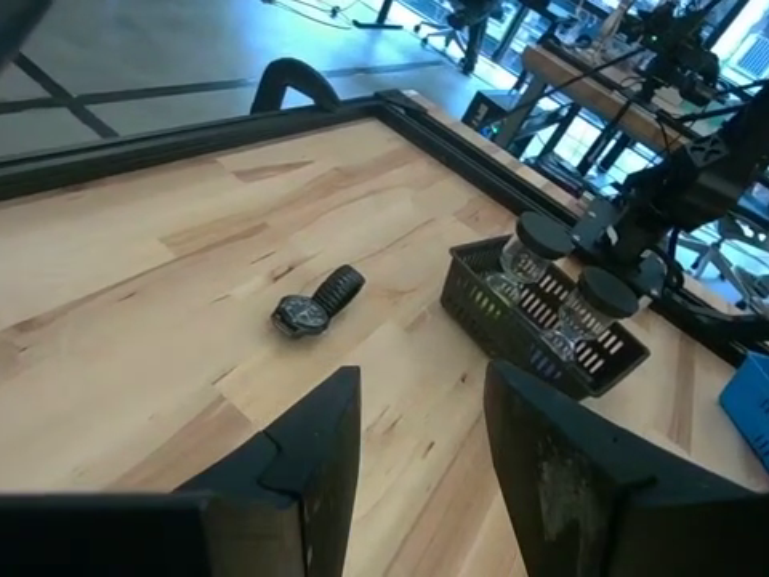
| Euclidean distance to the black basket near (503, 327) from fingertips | 30.1 centimeters |
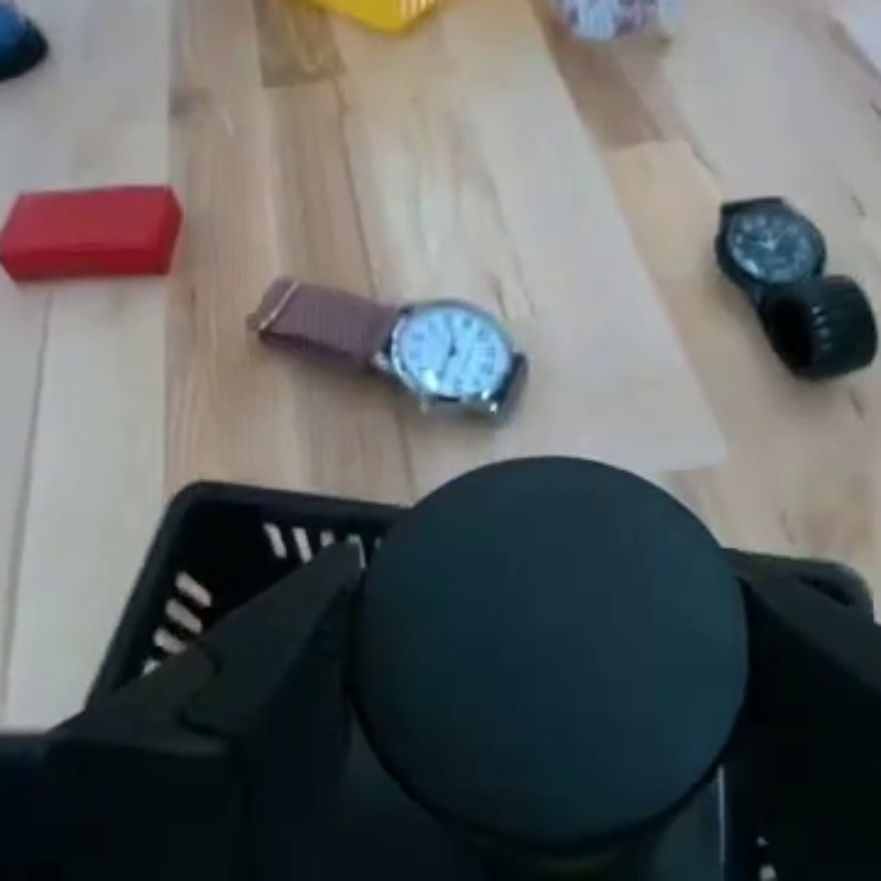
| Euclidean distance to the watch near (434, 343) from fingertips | 15.3 centimeters |
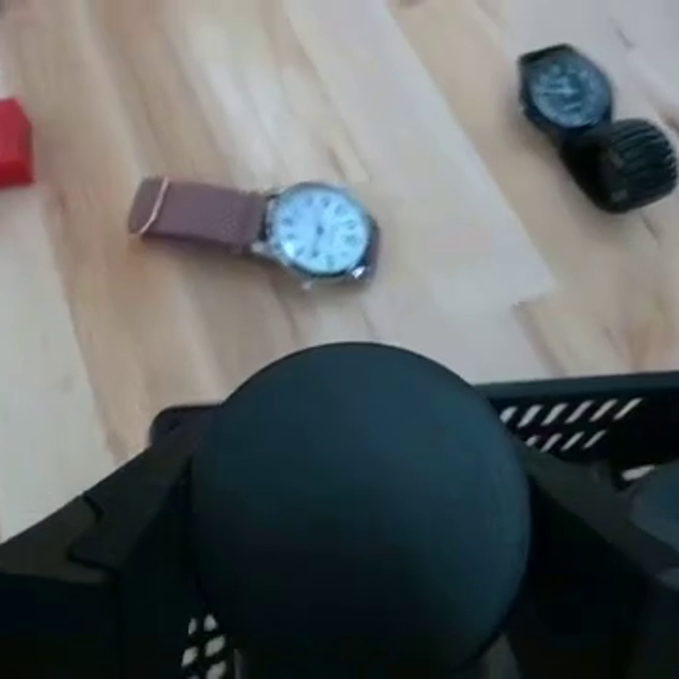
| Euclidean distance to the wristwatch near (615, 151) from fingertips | 17.8 centimeters |
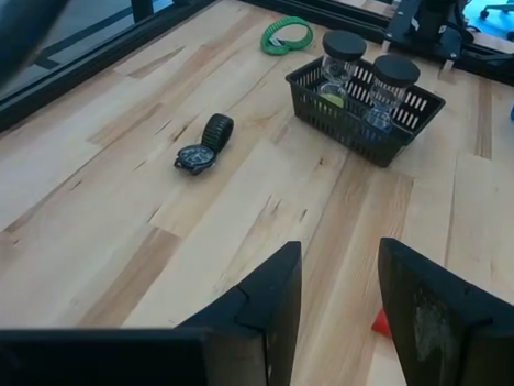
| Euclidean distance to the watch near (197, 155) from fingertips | 27.5 centimeters |
